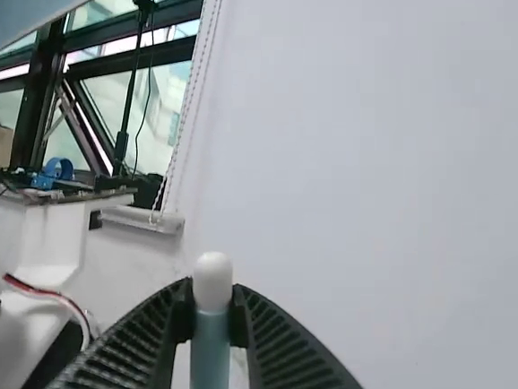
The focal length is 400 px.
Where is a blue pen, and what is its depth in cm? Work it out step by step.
Position in the image: (211, 370)
Edges: (193, 336), (228, 338)
Apparent size = sqrt((228 - 193)^2 + (338 - 336)^2) = 35 px
True size ≈ 1.1 cm
Depth = focal length * true size / apparent size = 400 * 1.1 / 35 = 12.6 cm
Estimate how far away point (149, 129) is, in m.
1.01
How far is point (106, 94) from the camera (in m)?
1.30
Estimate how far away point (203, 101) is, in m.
0.70
